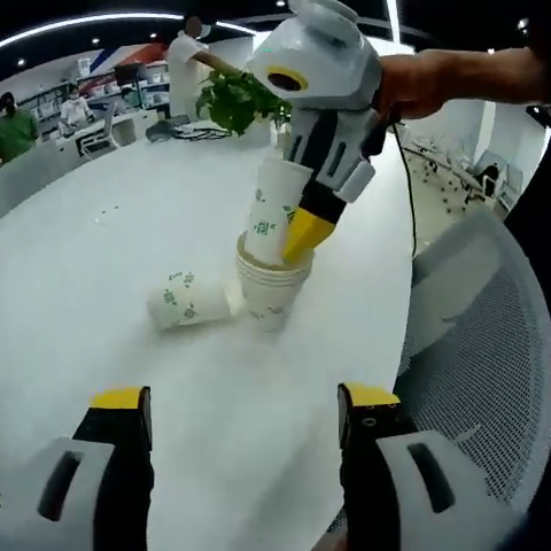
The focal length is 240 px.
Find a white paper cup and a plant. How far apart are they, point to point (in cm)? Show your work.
White paper cup: at (187, 301), depth ≈ 24.2 cm
Plant: at (237, 98), depth ≈ 62.2 cm
Difference across the image ≈ 59.2 cm
Depth difference = 62.2 - 24.2 = 38.0 cm
Distance = √(difference across the image² + depth difference²) = √(59.2² + 38.0²) = 70.3 cm
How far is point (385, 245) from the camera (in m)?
0.385
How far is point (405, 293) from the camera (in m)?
0.304
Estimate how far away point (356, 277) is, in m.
0.328
